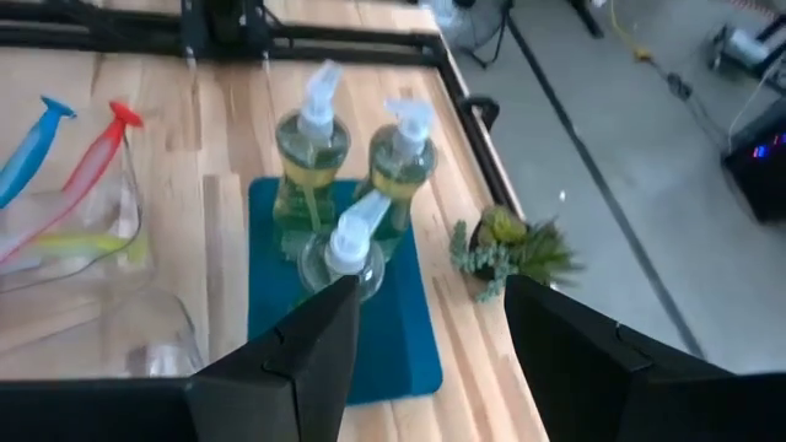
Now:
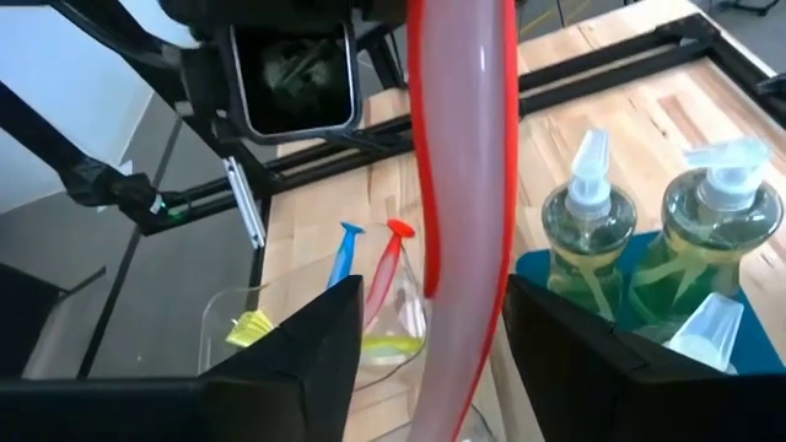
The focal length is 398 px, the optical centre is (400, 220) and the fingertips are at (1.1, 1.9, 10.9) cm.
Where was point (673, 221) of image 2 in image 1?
[376, 159]
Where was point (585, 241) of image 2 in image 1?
[309, 155]
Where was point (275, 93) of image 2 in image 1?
out of view
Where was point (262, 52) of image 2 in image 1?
out of view
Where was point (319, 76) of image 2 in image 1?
out of view
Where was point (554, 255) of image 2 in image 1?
[282, 178]
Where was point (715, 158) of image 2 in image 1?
[403, 108]
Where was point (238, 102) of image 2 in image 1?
out of view
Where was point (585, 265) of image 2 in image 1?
[307, 183]
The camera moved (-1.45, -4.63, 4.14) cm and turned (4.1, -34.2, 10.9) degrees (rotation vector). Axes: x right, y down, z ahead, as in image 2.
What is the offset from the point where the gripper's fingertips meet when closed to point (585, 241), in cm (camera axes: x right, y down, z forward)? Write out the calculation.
Match in image 1: (309, 155)
Lens distortion: small
Corrected for the turn = (309, 155) rotated by (-4.1, 34.2, -10.9) degrees = (545, 178)
Parallax in y = 178 - 241 = -63 px
Pixels from centre = 178 - 220 = -42 px
Depth = (focal length * move down - pixels from centre * move ahead) / parallax = (398 * (-4.63) - (-42) * 4.14) / (-63) = (-1842.74 - (-173.88)) / (-63) = -1668.86 / (-63) = 26.5 cm
Right of the camera = (x - centre x) * depth / focal length = (585 - 400) * 26.5 / 398 = 12.3 cm
Down from the camera = (y - centre y) * depth / focal length = (241 - 220) * 26.5 / 398 = 1.4 cm
Offset = (right, down, depth) - fingertips = (12.3, 1.4, 26.5) - (1.1, 1.9, 10.9) = (11.2, -0.5, 15.6) cm
Would closing now pinch that exact spot? no
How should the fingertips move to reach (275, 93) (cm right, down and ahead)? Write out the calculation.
Match in image 1: out of view, so can't triangulate
Depth ≈ 14.8 cm
Right of the camera = (x - centre x) * depth / focal length = (275 - 400) * 14.8 / 398 = -4.6 cm
Down from the camera = (y - centre y) * depth / focal length = (93 - 220) * 14.8 / 398 = -4.7 cm
Offset = (right, down, depth) - fingertips = (-4.6, -4.7, 14.8) - (1.1, 1.9, 10.9) = (-5.7, -6.6, 3.9) cm
Would closing now pinch that exact spot? no
